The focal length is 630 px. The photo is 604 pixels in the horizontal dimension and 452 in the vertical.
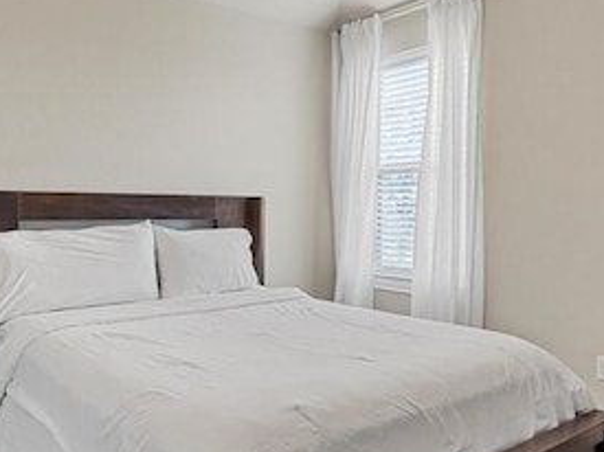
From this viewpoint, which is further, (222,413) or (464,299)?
(464,299)

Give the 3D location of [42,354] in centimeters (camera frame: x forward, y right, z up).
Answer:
(220, -91, -45)

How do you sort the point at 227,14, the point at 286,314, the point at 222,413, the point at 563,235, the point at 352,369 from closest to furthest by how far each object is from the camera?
the point at 222,413 < the point at 352,369 < the point at 286,314 < the point at 563,235 < the point at 227,14

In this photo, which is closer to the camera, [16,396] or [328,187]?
[16,396]

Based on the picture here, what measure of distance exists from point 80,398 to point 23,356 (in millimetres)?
586

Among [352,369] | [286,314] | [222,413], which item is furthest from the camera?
[286,314]

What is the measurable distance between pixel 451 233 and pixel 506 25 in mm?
1225

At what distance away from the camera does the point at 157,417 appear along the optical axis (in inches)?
61.5

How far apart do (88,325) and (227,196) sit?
1658 millimetres

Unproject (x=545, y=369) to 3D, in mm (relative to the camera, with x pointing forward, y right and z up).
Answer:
(2192, 839, -495)

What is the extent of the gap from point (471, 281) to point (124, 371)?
234 centimetres

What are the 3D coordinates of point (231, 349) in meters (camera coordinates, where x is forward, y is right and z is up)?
(2.16, -0.24, -0.42)

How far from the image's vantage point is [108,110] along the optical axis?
3499mm

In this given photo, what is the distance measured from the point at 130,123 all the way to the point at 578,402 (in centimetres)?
268

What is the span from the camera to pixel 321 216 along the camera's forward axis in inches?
182

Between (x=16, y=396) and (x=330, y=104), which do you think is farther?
(x=330, y=104)

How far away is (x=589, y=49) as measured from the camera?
3.19 m

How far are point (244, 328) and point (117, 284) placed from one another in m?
0.78

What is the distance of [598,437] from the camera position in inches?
87.1

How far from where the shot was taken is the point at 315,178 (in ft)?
15.1

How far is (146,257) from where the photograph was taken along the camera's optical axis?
3.14m

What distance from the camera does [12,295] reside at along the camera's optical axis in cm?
268

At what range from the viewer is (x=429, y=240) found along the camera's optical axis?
385 cm
